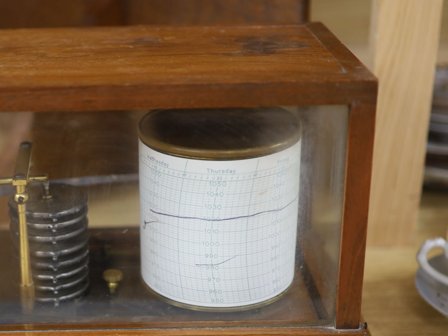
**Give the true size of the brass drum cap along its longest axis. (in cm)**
9.4 cm

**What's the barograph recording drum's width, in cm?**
9.0 cm

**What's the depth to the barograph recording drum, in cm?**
58.3 cm

